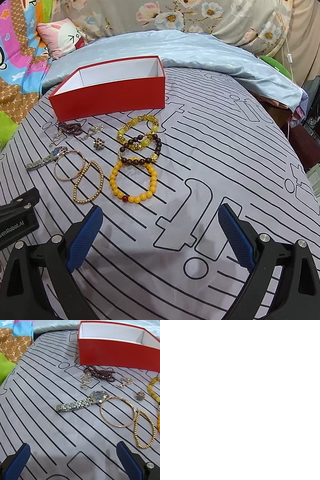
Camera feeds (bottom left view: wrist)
how far is it the empty red box at x=123, y=352 to the silver watch at x=79, y=403
Round it.
Answer: Just about 14 cm.
how much further is the empty red box at x=123, y=352 than point x=26, y=466 from the cam
Round it.
Answer: That's about 8 cm.
What's farther from the viewpoint: point x=139, y=339 or point x=144, y=387?
Answer: Point x=139, y=339 is the more distant one.
